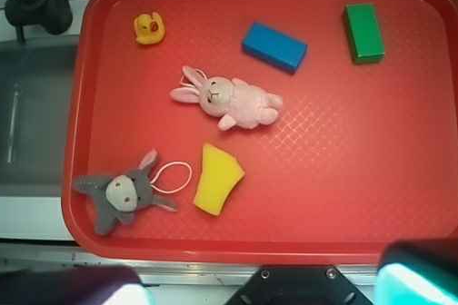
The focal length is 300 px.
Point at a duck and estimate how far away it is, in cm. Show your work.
Position in the image: (148, 29)
Edge pixels: (134, 31), (165, 26)
Size in pixels = sqrt((165 - 134)**2 + (31 - 26)**2) = 31 px
True size ~ 3.2 cm
Distance = focal length * true size / size in pixels = 300 * 3.2 / 31 = 31.0 cm
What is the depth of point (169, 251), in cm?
26.5
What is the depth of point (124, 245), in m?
0.267
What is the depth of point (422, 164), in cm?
28.9
